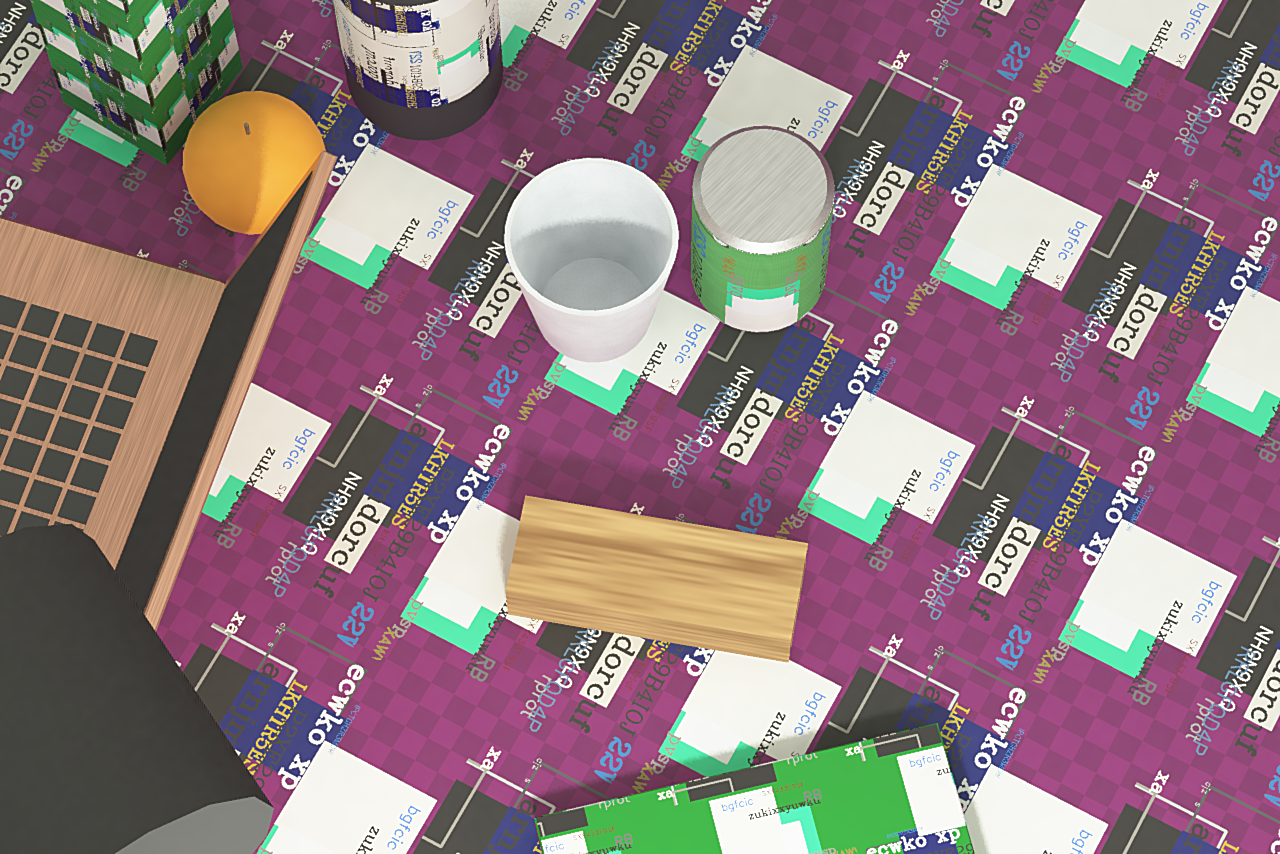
From where this photo was taken, how far away is the can located at (761, 228)? Tell me briefly.
Around 1.92 metres.

Work out how far the cup located at (592, 255) is from the surface at (489, 719). Tell me briefly.
Straight line: 0.27 metres.

Quick sanity check: the block located at (656, 578) more than 1 metre out from the camera?
yes

